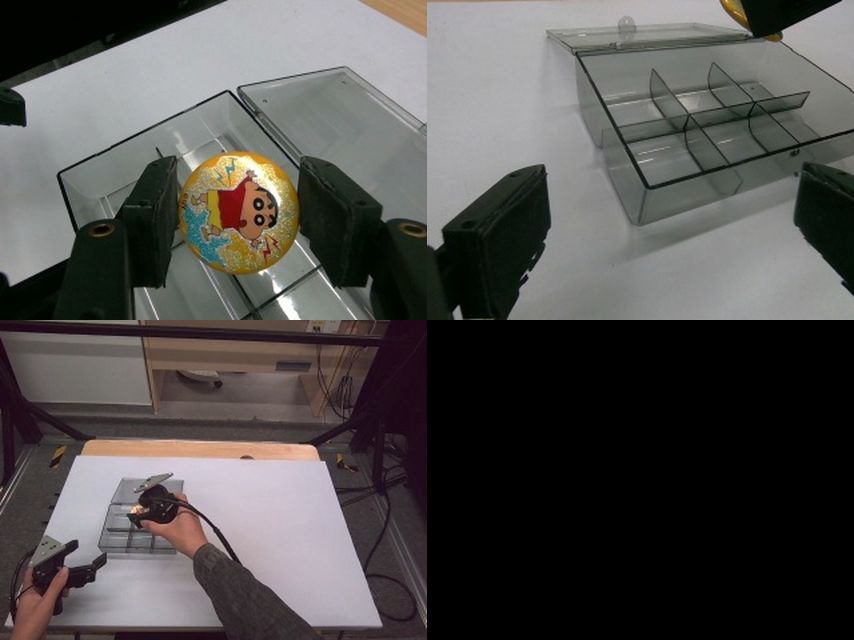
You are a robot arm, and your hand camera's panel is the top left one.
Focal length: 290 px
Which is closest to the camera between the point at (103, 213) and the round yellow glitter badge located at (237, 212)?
The round yellow glitter badge located at (237, 212) is nearer the lens.
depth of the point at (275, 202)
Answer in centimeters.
Its depth is about 9 centimeters.
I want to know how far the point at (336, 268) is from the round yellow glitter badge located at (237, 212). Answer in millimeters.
Straight line: 29 millimeters.
